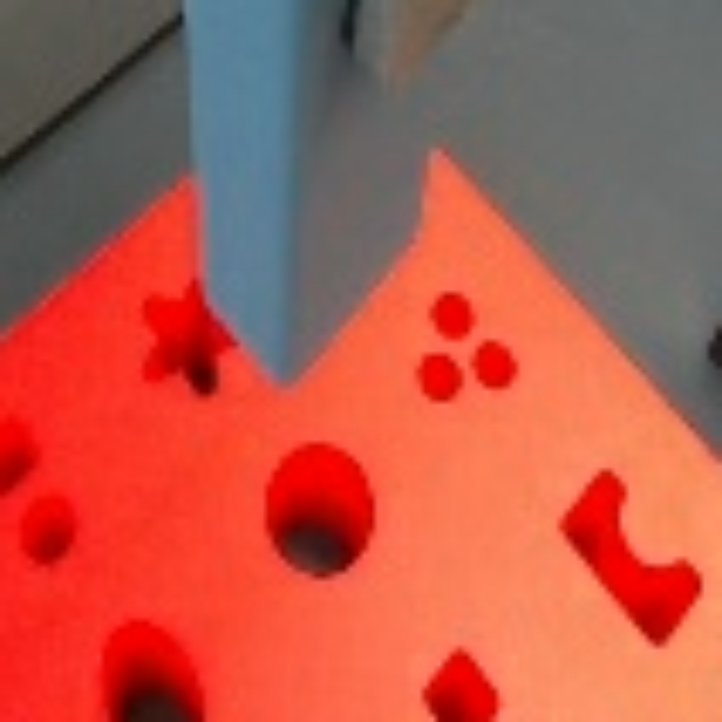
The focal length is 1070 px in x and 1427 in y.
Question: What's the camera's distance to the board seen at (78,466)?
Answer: 35.2 cm.

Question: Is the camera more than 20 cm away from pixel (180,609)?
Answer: Yes.

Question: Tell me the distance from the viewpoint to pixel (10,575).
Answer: 33.6 cm.

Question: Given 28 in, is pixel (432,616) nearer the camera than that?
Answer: Yes.

